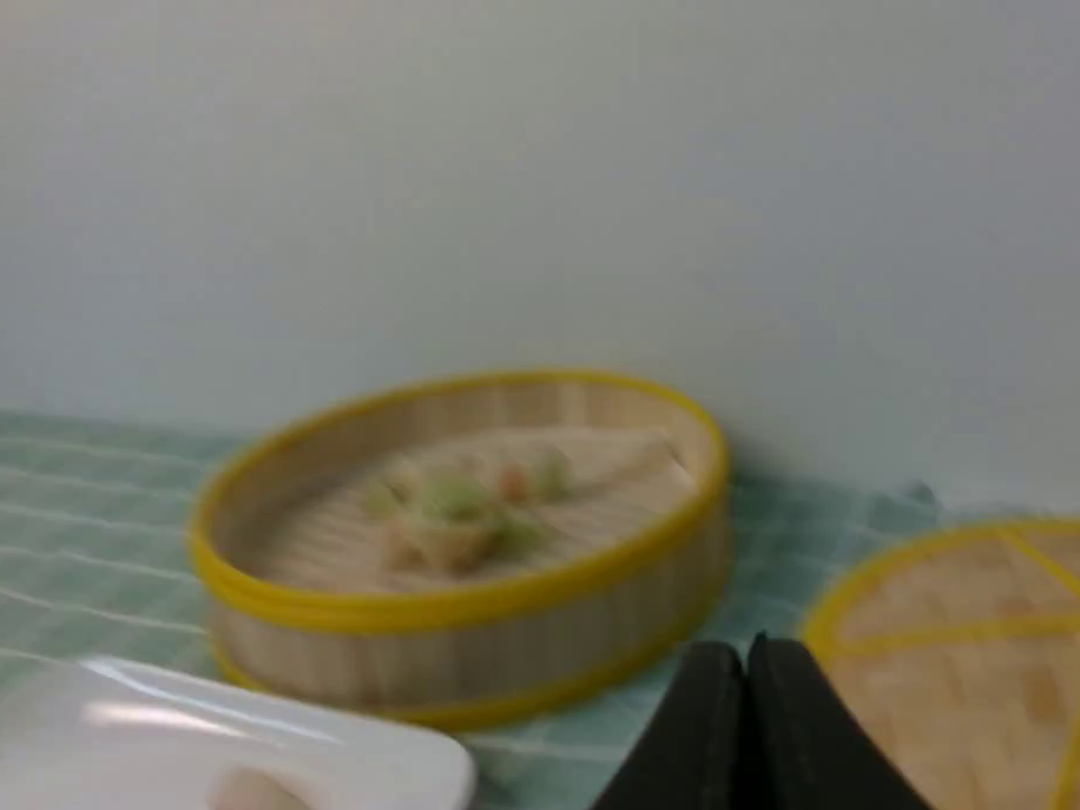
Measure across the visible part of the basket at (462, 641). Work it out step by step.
Actual size ≈ 23.7 cm
Edges: (208, 603), (728, 499)
Size in pixels = √((728 − 208)² + (603 − 499)²) = 530 px
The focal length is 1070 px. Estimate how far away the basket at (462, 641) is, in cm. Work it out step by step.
Distance = focal length × actual size / size in pixels = 1070 × 23.7 / 530 = 47.8 cm
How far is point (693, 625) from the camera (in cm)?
51.4
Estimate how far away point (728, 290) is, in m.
0.60
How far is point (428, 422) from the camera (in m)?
0.63
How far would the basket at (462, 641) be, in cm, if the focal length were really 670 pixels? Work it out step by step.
Distance = focal length × actual size / size in pixels = 670 × 23.7 / 530 = 30.0 cm
